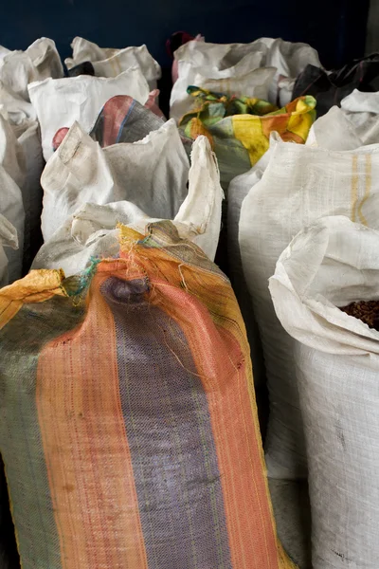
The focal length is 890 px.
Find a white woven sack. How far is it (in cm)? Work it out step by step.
Pixel: (106, 218)
Endpoints: (34, 260), (220, 190)
Apparent size = sqrt((220 - 34)^2 + (260 - 190)^2) = 199 px
Real size ≈ 48.0 cm
Distance = focal length * real size / apparent size = 890 * 48.0 / 199 = 214.7 cm
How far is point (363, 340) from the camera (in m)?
1.816
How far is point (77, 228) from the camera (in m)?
2.131
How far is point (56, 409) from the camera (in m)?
1.761
